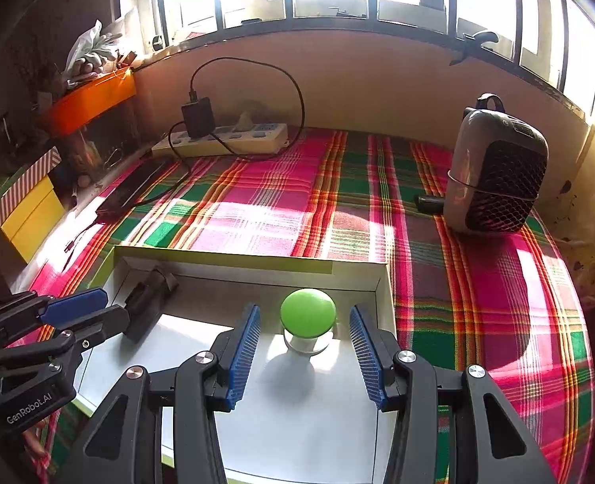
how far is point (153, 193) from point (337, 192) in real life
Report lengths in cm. About 26cm
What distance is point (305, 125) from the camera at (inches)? About 17in
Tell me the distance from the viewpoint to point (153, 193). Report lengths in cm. About 31cm
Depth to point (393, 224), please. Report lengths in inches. About 9in
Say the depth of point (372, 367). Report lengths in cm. About 8cm
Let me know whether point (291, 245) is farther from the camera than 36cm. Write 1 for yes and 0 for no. 0
